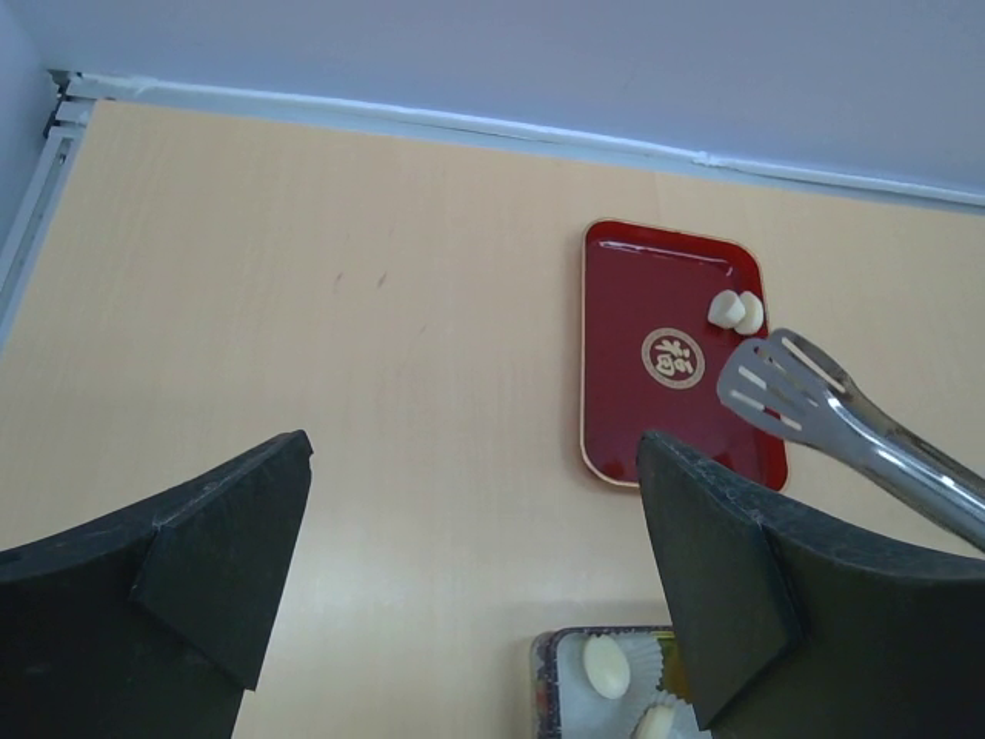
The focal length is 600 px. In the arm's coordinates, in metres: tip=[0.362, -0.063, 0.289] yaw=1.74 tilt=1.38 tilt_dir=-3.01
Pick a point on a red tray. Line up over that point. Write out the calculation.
Red tray: at (654, 354)
Spot straight below the gripper: (414, 599)
Error right in the picture: about 0.187 m
Error up in the picture: about 0.194 m
Picture right, in the arm's axes = (cos(yaw), sin(yaw)) = (cos(1.74), sin(1.74)) = (-0.168, 0.986)
Picture up, in the arm's axes = (-sin(yaw), cos(yaw)) = (-0.986, -0.168)
Move = error right * picture right + error up * picture up = 0.187 * (-0.168, 0.986) + 0.194 * (-0.986, -0.168) = (-0.223, 0.152) m
New position = tip + move = (0.362, -0.063) + (-0.223, 0.152) = (0.139, 0.089) m
Length of the move = sqrt((-0.223)^2 + 0.152^2) = 0.270 m
Lined up to begin with (within 0.02 m)? 0.270 >= 0.02, so no
